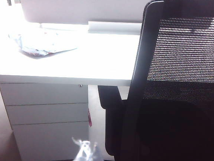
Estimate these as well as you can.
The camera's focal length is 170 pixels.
Depth-wise, of the spot at (89, 18) and the table seen at (59, 63), the nearer is the table seen at (59, 63).
The distance between the lens and the spot at (82, 89) is 0.88 m.
From the lens, the spot at (15, 73) is about 0.55 m away.
The estimated distance from the table seen at (59, 63) to the spot at (15, 73) is 0.15 m.
The distance from the spot at (82, 89) to the spot at (72, 145) is 0.43 m.
The direct distance between the spot at (156, 59) and the spot at (89, 18) works out to 0.85 m.
The spot at (140, 158) appears at a camera distance of 0.64 m.
In camera coordinates, the spot at (156, 59) has a depth of 0.41 m.
